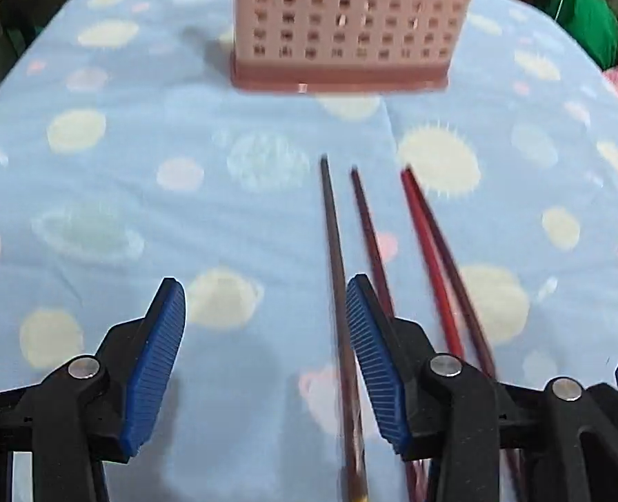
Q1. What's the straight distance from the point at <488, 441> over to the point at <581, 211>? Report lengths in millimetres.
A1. 276 millimetres.

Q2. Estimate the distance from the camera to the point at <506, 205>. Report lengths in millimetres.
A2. 266 millimetres.

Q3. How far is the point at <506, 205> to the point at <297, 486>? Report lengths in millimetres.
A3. 214 millimetres.

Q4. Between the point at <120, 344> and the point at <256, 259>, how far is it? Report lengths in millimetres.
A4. 136 millimetres.

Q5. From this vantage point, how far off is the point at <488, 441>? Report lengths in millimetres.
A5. 64 millimetres.

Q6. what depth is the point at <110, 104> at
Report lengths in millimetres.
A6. 271 millimetres.

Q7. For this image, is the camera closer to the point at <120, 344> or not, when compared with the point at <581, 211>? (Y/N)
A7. Y.

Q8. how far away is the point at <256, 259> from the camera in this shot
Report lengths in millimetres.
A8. 222 millimetres.

